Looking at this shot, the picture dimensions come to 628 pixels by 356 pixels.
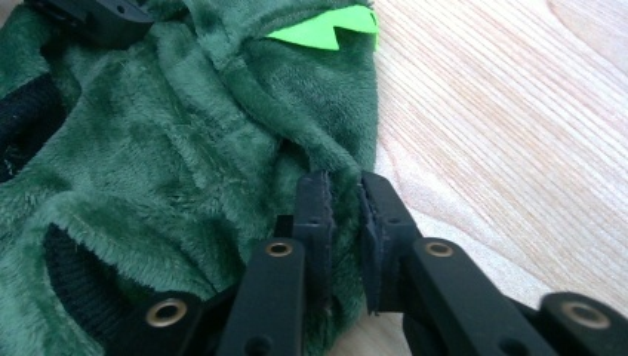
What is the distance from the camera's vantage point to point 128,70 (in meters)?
0.111

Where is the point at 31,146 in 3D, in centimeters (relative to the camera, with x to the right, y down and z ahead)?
(-8.6, -1.0, 9.8)

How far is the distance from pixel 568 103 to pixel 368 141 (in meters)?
0.086

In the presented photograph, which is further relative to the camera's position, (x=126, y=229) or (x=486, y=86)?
(x=486, y=86)

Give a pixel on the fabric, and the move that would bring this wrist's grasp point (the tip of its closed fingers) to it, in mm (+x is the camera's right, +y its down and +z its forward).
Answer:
(184, 149), offset (-49, -15, -13)

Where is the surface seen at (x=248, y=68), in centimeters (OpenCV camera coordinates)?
(-2.2, -3.6, 10.6)

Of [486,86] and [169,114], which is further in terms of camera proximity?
[486,86]

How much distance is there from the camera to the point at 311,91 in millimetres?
99

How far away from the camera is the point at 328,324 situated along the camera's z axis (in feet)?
0.273

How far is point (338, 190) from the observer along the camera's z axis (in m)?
0.092

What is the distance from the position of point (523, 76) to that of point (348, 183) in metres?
0.092

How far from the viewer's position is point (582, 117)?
0.120 metres

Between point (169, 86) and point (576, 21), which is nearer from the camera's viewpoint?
point (169, 86)

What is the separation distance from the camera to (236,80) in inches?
4.09

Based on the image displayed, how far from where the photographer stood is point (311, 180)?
88mm

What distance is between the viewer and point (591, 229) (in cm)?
10.7

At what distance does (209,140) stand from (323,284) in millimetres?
59

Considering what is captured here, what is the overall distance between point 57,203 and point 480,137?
13.3 centimetres
